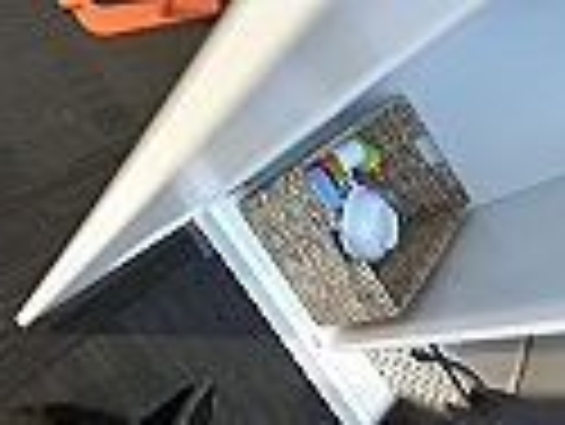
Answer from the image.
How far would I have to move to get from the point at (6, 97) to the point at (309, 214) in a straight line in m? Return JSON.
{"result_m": 0.572}
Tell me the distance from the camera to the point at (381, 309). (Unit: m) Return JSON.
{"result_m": 0.725}
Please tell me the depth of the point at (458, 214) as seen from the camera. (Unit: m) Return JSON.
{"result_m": 0.913}
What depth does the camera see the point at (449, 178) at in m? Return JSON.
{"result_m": 0.964}
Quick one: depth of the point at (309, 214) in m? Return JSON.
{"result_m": 0.714}
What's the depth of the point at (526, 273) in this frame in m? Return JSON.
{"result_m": 0.632}
